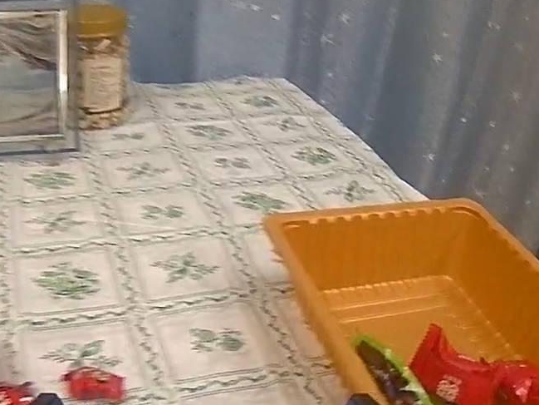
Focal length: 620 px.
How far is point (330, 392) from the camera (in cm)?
41.9
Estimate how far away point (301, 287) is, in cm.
41.3
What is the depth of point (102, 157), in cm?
67.1
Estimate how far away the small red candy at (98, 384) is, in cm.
41.7
